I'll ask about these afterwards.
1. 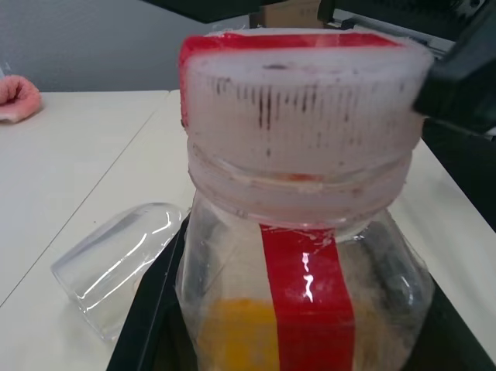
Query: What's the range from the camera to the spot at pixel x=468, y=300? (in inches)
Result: Its depth is about 8.6 inches.
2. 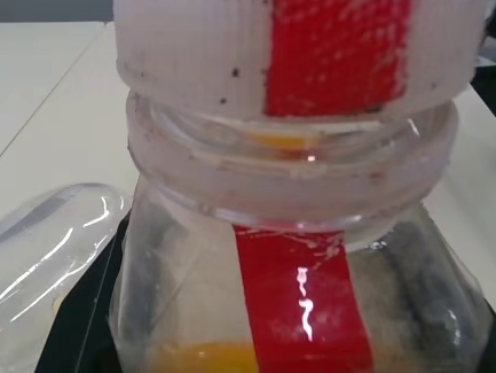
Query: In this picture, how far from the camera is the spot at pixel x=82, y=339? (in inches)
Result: About 2.4 inches.
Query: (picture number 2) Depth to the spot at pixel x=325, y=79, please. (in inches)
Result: Approximately 2.5 inches.
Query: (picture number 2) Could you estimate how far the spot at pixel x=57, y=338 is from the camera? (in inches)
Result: Approximately 2.4 inches.
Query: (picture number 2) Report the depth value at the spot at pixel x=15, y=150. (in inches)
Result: 13.5 inches, roughly.
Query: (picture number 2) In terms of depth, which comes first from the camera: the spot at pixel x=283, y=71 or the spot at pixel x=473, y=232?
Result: Looks like the spot at pixel x=283, y=71.
